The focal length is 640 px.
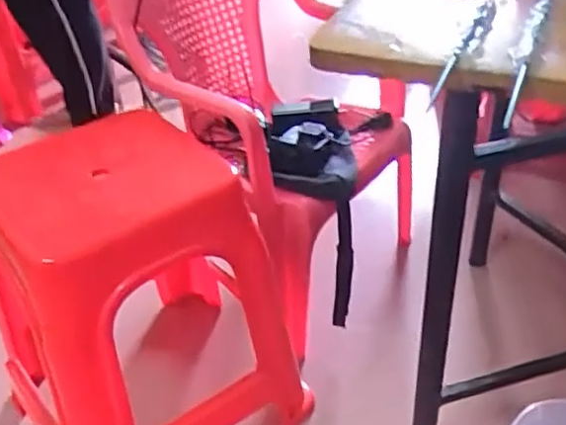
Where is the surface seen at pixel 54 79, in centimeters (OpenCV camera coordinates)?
(-61.8, -36.0, 180.7)

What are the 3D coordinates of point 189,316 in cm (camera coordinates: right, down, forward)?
(-18.1, 20.5, 125.8)

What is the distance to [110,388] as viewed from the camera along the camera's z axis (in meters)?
0.832

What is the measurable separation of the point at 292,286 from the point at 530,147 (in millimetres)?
521

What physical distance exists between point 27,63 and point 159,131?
1091mm

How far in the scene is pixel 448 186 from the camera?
719 mm

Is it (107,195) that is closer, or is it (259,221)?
(107,195)

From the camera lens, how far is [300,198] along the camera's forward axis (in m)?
1.027

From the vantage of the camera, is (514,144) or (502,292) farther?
(502,292)

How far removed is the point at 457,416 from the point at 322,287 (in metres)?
0.324

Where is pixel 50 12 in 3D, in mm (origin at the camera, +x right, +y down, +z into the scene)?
(-570, -493, 1646)

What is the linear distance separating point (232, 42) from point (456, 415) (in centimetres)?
80.3

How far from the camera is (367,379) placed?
1.103m

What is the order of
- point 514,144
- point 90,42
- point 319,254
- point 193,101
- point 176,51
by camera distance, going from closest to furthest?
1. point 514,144
2. point 193,101
3. point 319,254
4. point 176,51
5. point 90,42

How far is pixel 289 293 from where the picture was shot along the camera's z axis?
1.093 meters

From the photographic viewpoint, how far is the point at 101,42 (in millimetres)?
1765

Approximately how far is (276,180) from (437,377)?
396 mm

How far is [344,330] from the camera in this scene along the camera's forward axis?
1.130 metres

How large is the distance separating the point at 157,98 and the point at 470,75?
1400 mm

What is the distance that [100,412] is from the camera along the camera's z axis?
84.4 cm

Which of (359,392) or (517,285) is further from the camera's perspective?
(517,285)

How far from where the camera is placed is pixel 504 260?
1.330 m

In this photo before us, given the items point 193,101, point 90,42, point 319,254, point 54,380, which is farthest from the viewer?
point 90,42
